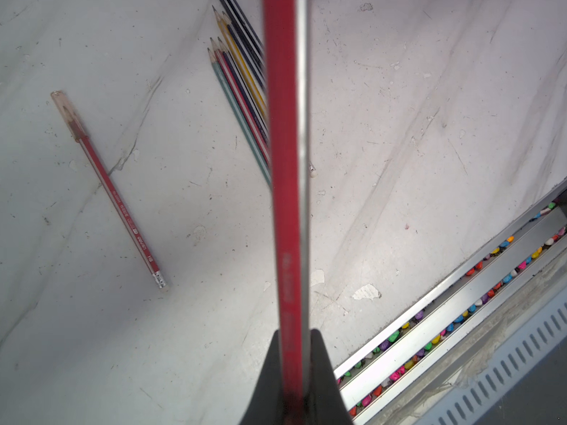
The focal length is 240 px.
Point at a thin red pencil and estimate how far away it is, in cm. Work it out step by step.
Position in the image: (62, 103)
Endpoints: (55, 91), (165, 286)
Size in the image = sqrt((165 - 55)^2 + (286 - 91)^2) = 224 px
Physical size ≈ 20.3 cm
Distance = focal length * physical size / size in the image = 240 * 20.3 / 224 = 21.8 cm
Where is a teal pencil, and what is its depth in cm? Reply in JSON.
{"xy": [213, 60], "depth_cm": 24.5}
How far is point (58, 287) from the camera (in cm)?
21.9
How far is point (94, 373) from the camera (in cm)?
21.7
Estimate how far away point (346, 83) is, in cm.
26.3
